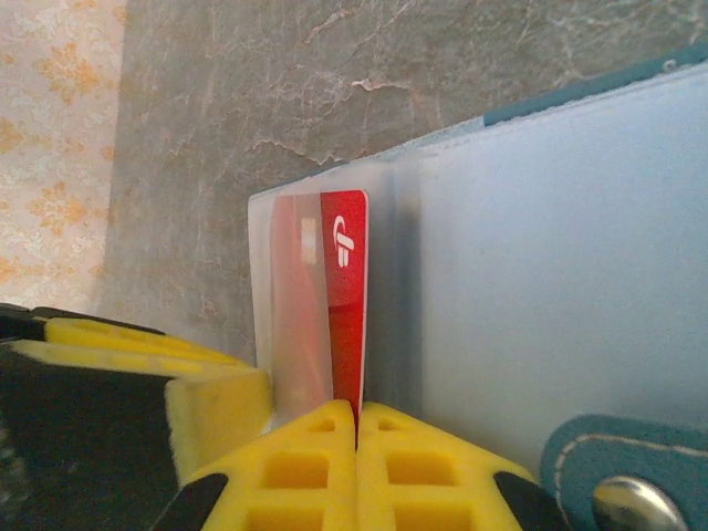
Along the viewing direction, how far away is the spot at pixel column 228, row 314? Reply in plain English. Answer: The spot at pixel column 228, row 314 lies at roughly 187 millimetres from the camera.
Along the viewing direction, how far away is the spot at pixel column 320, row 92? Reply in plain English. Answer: The spot at pixel column 320, row 92 lies at roughly 136 millimetres from the camera.
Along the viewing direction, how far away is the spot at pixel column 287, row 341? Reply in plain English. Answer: The spot at pixel column 287, row 341 lies at roughly 127 millimetres from the camera.
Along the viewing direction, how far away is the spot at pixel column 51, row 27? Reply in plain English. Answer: The spot at pixel column 51, row 27 lies at roughly 417 millimetres from the camera.
